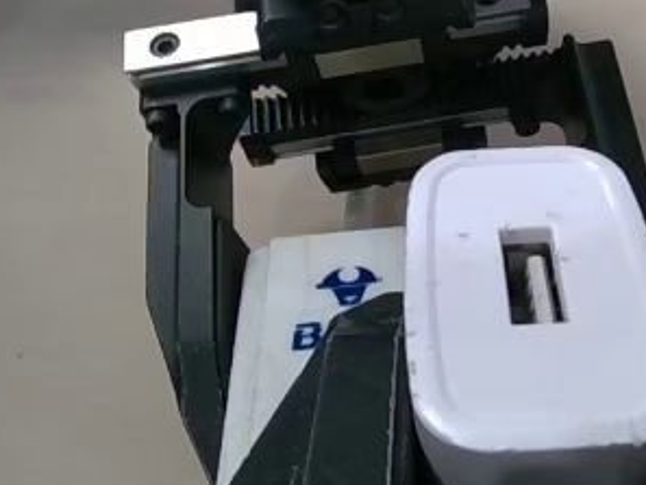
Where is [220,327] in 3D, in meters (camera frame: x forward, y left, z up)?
(0.142, 0.016, -0.014)

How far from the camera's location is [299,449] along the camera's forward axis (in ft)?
0.226

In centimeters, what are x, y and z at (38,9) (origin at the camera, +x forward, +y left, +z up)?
(35.8, 11.2, 9.3)

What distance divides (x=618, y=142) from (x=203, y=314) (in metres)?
0.076

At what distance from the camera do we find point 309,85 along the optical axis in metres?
0.165

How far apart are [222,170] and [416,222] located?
0.274 ft

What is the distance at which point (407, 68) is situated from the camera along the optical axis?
0.155 metres

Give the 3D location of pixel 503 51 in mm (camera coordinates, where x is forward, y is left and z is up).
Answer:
(159, -34, 36)

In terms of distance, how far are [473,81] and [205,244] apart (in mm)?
59

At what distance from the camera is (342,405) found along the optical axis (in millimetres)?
73

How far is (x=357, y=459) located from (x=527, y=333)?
17mm

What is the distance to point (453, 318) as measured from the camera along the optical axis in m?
0.073

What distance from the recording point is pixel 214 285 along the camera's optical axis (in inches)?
5.72

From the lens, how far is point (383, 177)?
17.5 centimetres

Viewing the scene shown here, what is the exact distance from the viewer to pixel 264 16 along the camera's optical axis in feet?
0.473

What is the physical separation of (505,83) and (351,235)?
0.046 meters

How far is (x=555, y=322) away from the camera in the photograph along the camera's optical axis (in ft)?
0.242
